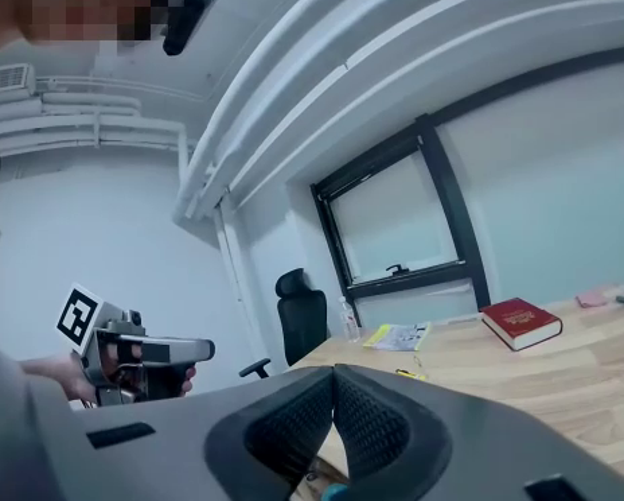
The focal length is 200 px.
Pixel (378,216) lies at roughly 1.34 m from the camera.
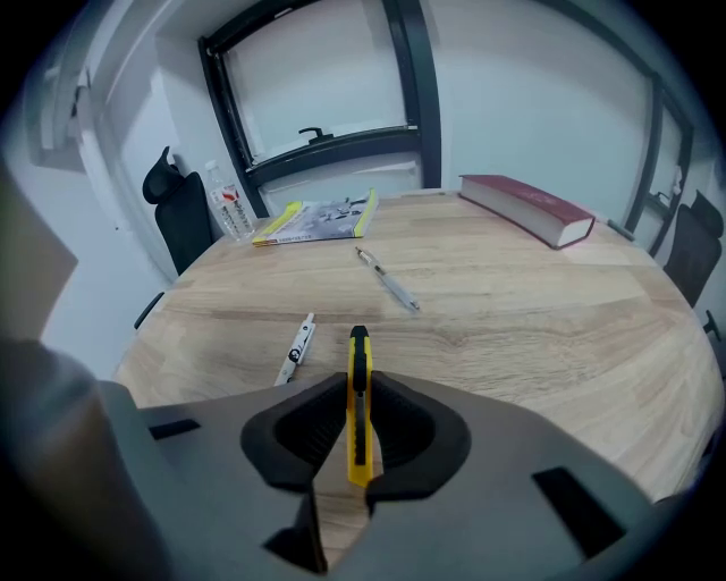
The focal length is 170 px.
The white marker pen at (296,344) lies at roughly 0.15 m from the camera.
